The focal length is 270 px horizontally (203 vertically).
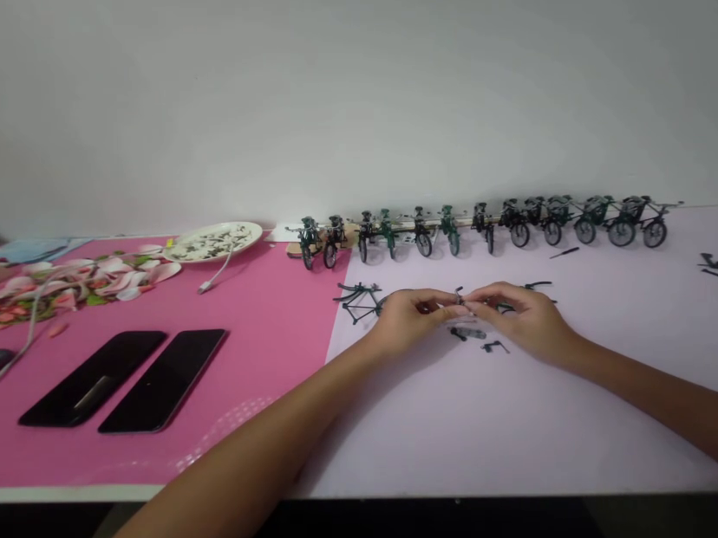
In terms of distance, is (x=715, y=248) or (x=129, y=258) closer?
(x=715, y=248)

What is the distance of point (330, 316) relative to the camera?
45.9 cm

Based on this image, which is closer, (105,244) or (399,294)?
(399,294)

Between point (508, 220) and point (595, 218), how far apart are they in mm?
189

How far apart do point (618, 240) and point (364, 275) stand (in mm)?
522

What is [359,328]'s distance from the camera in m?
0.425

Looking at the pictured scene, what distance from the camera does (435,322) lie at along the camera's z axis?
33.0 cm

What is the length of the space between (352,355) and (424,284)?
0.225m

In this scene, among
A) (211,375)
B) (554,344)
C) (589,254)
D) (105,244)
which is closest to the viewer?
(554,344)

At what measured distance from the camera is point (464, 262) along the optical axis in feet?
1.684

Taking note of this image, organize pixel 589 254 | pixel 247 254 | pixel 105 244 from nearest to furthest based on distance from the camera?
1. pixel 589 254
2. pixel 247 254
3. pixel 105 244

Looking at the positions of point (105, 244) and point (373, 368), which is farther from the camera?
point (105, 244)

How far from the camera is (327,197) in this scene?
0.980 m

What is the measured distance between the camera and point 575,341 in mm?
281

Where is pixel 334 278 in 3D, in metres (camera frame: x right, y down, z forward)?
(-0.044, 0.025, 0.546)

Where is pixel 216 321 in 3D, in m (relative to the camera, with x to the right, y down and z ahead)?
(-0.230, 0.113, 0.497)

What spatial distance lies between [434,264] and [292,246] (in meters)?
0.346

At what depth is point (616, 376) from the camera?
26.5 centimetres

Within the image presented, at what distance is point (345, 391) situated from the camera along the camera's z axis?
0.969 ft

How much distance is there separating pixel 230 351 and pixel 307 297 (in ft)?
0.482

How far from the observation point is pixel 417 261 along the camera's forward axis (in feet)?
1.771

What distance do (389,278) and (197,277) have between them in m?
0.408

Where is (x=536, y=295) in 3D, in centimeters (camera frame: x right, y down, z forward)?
(20.7, 4.3, 29.5)
